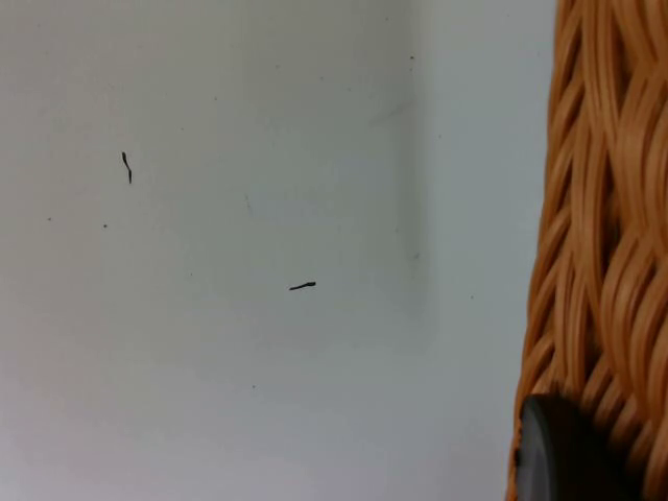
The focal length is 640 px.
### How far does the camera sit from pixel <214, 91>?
About 29.0 centimetres

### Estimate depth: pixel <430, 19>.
About 32.7 centimetres

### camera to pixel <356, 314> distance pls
About 34.4 centimetres

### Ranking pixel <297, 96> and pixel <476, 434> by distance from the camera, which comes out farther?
Pixel <476, 434>

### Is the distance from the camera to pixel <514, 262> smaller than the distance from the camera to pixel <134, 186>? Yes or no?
No

